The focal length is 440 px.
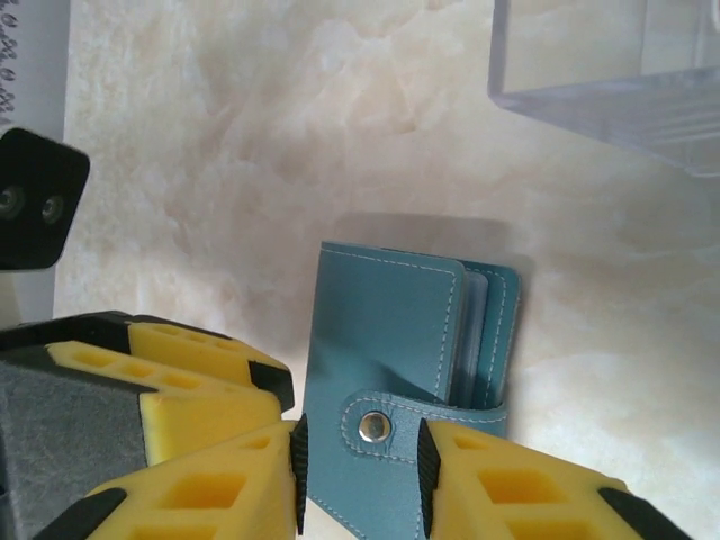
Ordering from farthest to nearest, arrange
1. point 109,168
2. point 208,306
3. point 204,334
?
point 109,168 > point 208,306 > point 204,334

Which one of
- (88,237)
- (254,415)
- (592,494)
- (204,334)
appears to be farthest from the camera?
(88,237)

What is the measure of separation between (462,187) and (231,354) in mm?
101

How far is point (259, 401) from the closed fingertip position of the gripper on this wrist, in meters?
0.04

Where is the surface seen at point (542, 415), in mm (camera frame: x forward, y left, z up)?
(134, -55, -43)

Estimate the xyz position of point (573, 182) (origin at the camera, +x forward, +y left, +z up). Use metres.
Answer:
(0.129, -0.062, 0.027)

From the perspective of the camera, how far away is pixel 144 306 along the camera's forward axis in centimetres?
33.2

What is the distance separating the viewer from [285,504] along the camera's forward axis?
0.07m

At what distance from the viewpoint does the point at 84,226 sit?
0.43 m

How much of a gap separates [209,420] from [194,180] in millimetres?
209

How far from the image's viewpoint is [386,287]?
0.492ft

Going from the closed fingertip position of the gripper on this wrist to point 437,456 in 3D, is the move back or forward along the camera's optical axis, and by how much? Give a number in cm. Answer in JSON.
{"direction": "back", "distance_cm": 2.0}

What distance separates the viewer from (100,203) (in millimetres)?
402

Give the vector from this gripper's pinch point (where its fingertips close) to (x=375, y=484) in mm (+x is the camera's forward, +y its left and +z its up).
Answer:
(60, -5, -38)

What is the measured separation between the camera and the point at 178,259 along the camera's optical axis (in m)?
0.30

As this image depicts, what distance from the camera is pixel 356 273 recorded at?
0.528 feet

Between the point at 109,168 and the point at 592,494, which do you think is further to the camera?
the point at 109,168

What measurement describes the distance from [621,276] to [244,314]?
18.2 cm

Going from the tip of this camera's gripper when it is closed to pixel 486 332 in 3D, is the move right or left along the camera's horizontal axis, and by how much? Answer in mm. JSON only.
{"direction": "right", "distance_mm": 38}

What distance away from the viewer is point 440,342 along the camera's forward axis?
0.441ft

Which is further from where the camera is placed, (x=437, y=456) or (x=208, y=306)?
(x=208, y=306)

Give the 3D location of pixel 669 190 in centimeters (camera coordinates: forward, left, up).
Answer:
(11.3, -8.0, 2.2)

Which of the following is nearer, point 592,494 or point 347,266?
point 592,494

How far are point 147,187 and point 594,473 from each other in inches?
13.50

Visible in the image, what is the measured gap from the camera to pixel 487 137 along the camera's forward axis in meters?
0.15

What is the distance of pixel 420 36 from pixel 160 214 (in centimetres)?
22.9

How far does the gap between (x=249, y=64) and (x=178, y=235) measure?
121mm
